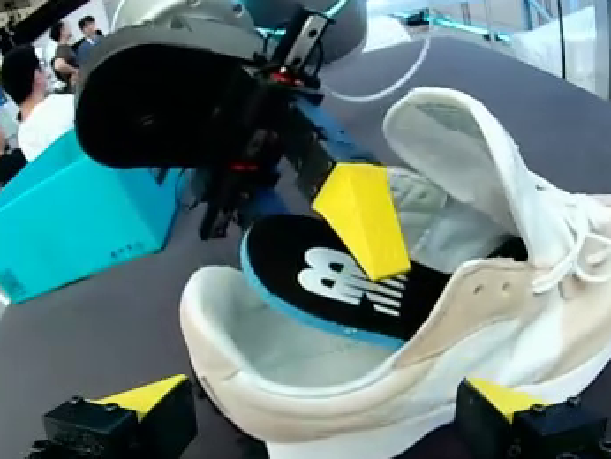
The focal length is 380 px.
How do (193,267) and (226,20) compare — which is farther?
(193,267)

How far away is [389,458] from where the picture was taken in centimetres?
16.8

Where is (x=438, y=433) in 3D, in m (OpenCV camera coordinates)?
(0.072, 0.112, 0.174)

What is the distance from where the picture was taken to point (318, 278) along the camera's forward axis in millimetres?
129

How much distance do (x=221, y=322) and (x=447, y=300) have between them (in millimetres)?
88

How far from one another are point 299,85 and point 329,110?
469 millimetres

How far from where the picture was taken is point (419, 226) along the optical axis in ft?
0.607

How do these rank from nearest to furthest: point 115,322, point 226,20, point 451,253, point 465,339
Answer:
point 465,339 → point 451,253 → point 226,20 → point 115,322

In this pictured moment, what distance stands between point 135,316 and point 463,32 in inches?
192.37

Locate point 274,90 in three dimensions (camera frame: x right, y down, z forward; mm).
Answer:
(-14, -60, 155)

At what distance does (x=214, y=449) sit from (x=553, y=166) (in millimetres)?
392

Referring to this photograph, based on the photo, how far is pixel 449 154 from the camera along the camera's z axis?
0.150m

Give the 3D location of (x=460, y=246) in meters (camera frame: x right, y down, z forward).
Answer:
(0.080, 0.008, 0.181)

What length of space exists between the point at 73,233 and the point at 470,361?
0.430 meters

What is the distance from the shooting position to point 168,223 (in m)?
0.446

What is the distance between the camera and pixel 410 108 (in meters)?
0.136

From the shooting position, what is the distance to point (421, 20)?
15.094ft

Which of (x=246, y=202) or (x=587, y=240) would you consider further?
(x=246, y=202)

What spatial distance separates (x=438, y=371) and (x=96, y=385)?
11.47 inches

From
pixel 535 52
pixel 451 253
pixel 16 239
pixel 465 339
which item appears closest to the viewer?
pixel 465 339

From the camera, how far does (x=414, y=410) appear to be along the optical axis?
0.137 meters

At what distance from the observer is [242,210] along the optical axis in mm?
196
